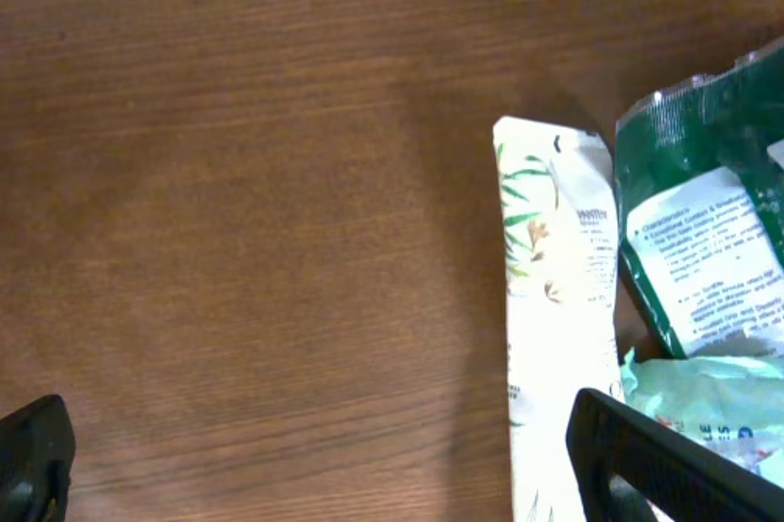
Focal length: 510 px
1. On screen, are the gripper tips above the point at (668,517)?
yes
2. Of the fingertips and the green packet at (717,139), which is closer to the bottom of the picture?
the fingertips
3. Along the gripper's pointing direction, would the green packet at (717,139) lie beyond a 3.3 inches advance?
yes
